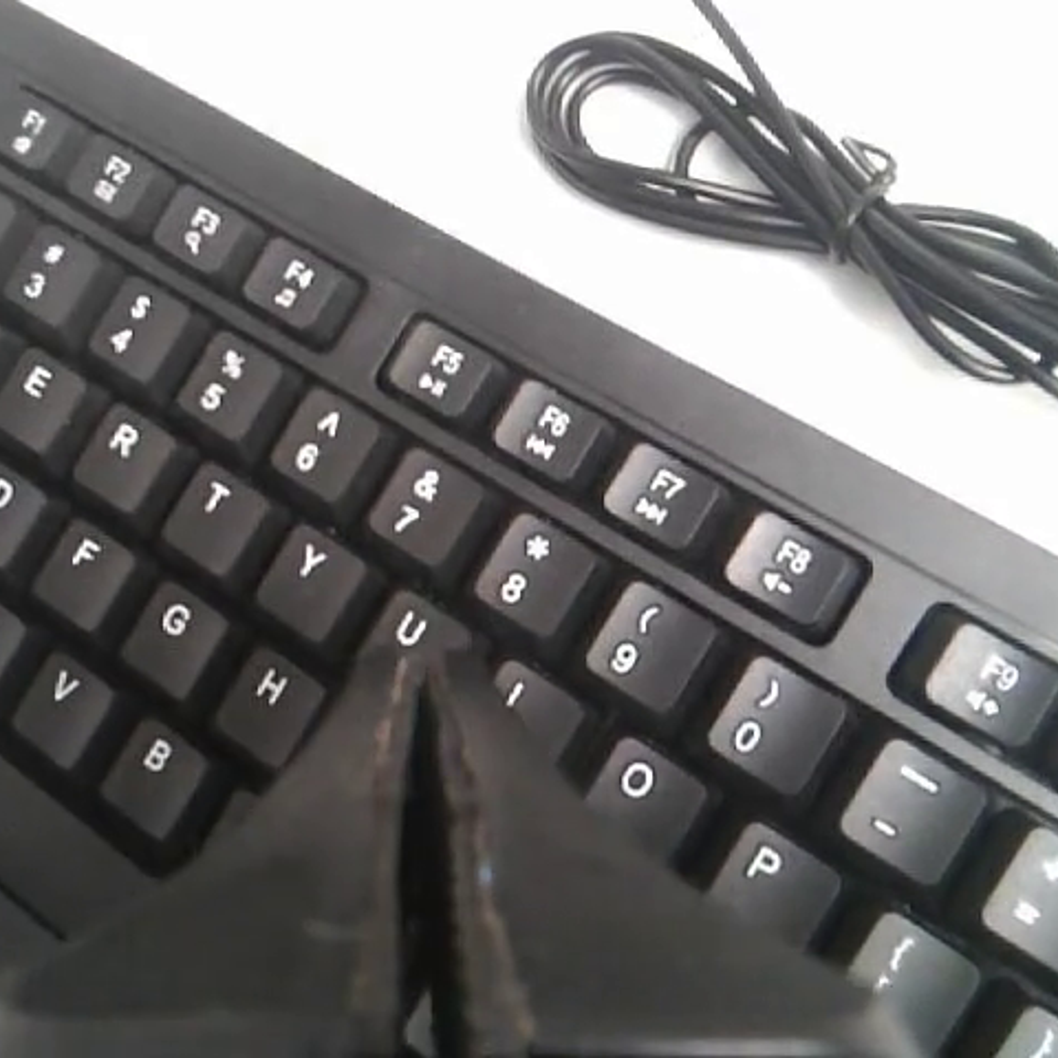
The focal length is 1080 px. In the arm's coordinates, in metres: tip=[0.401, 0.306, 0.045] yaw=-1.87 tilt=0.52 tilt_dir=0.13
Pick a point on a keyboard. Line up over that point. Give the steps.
Keyboard: at (111, 424)
Spot straight below the gripper: (473, 746)
Offset right in the picture ≈ -0.060 m
Offset up in the picture ≈ 0.048 m
Picture right, in the arm's axes = (cos(yaw), sin(yaw)) = (cos(-1.87), sin(-1.87)) = (-0.295, -0.956)
Picture up, in the arm's axes = (-sin(yaw), cos(yaw)) = (0.956, -0.295)
Move = offset right × picture right + offset up × picture up = -0.060 × (-0.295, -0.956) + 0.048 × (0.956, -0.295) = (0.064, 0.043) m
Goal = tip + move = (0.401, 0.306) + (0.064, 0.043) = (0.465, 0.349) m
Distance to move = √(0.064² + 0.043²) = 0.077 m
Lined up before the move (within 0.02 m)? 0.077 ≥ 0.02, so no
